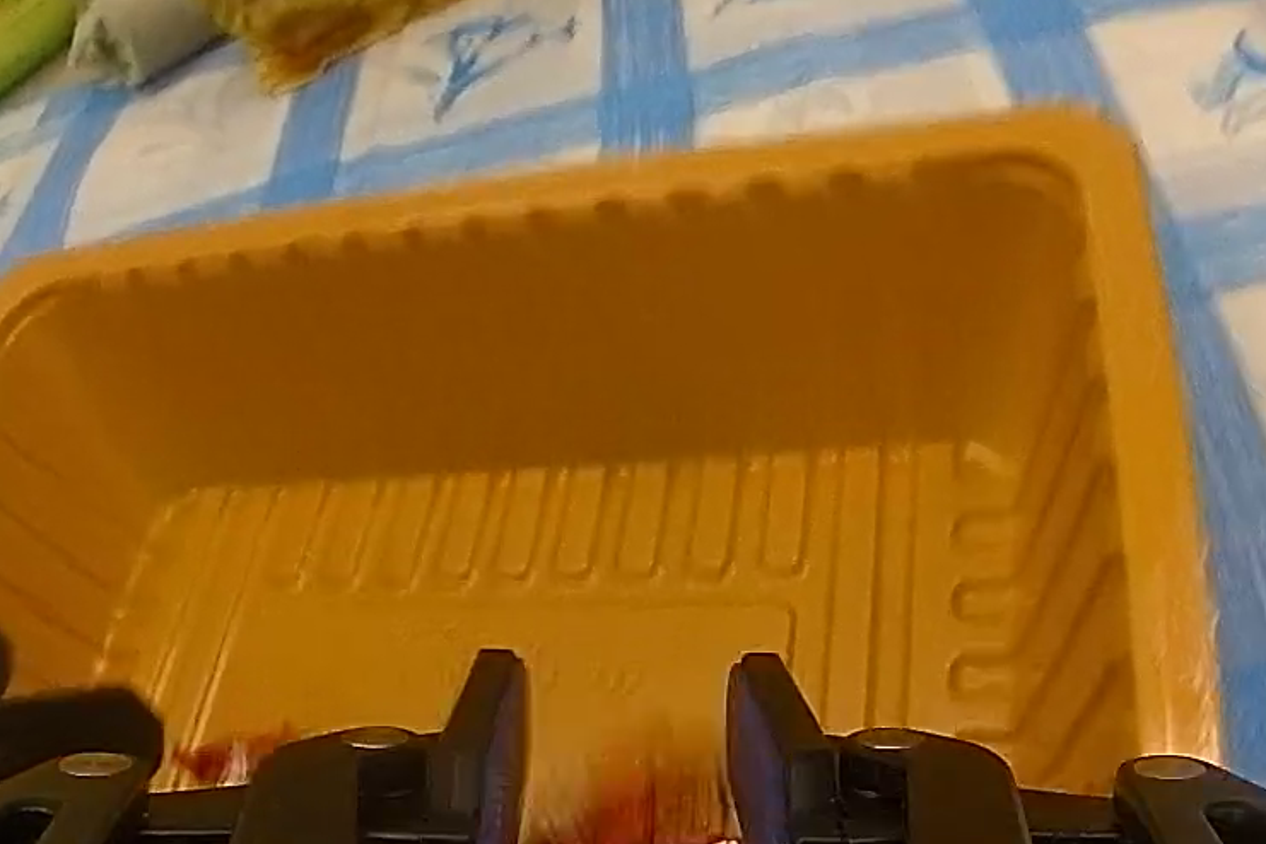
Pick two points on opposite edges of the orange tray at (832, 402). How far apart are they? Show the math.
Actual size: about 12.8 cm
Edges: (462, 184), (543, 813)
Size in pixels = sqrt((543 - 462)^2 + (813 - 184)^2) = 634 px
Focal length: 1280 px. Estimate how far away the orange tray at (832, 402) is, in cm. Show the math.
Distance = focal length * actual size / size in pixels = 1280 * 12.8 / 634 = 25.8 cm
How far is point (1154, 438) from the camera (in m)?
0.176
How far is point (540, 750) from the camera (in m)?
0.247
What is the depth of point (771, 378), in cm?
26.4
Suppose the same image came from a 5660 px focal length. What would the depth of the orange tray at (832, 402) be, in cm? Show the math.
Distance = focal length * actual size / size in pixels = 5660 * 12.8 / 634 = 114.3 cm
